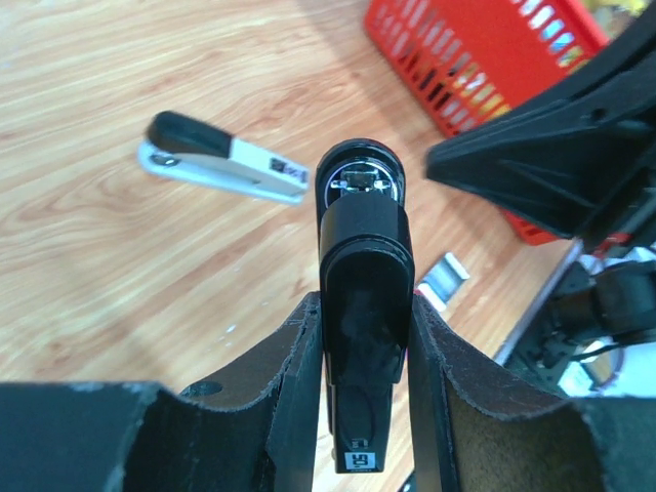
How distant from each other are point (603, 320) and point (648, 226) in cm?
36.5

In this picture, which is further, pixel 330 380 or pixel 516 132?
pixel 516 132

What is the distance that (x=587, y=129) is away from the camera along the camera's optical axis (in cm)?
16.5

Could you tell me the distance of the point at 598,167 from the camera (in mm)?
182

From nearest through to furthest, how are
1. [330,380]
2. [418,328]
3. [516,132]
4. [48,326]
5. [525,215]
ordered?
[418,328]
[330,380]
[516,132]
[525,215]
[48,326]

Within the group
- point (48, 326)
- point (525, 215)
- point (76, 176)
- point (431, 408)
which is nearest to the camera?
point (431, 408)

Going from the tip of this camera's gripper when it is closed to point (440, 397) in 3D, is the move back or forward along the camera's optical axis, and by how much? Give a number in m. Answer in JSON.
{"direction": "back", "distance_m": 0.070}

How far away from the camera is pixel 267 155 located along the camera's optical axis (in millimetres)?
415

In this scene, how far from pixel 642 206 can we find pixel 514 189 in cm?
5.5

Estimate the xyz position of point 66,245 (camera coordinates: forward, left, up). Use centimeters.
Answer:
(36.6, 20.4, 0.0)

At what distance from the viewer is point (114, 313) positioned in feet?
1.19

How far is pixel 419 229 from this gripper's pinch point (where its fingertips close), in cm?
38.2

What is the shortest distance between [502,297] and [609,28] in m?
0.35

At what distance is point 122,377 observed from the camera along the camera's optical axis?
349 mm

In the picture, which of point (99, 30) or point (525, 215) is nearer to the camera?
point (525, 215)

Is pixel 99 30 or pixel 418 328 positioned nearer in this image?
pixel 418 328

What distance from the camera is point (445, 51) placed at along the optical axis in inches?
20.06

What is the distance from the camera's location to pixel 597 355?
21.70 inches

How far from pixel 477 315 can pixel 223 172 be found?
321 mm

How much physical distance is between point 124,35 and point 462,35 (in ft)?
1.14

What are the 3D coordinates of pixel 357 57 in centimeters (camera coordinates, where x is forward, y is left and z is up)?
(57.3, -3.9, 24.4)

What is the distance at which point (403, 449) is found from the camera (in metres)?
0.41

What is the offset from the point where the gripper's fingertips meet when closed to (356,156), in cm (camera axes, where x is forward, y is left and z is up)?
(2.4, 0.2, 5.4)

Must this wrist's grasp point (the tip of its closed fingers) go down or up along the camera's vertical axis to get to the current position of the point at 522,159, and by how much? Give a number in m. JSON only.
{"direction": "up", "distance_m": 0.058}

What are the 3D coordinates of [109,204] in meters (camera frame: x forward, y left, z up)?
(0.389, 0.182, 0.035)

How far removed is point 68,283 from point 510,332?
457 millimetres

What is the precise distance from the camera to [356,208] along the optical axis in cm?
13.1
